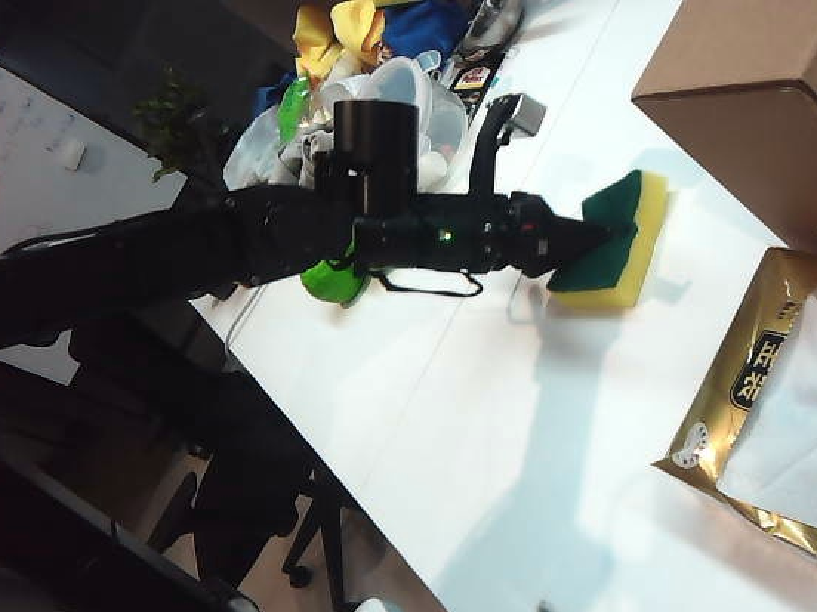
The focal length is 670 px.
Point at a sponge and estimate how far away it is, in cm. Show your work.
Location: (634, 252)
Endpoints: (584, 309), (645, 171)
Size in the image = sqrt((645 - 584)**2 + (309 - 171)**2) = 151 px
Real size ~ 11.2 cm
Distance = focal length * real size / size in the image = 670 * 11.2 / 151 = 49.7 cm
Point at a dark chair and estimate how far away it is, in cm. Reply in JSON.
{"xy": [206, 490], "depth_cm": 178.6}
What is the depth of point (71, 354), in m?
1.429
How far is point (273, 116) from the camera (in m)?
1.400
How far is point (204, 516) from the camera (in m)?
1.703
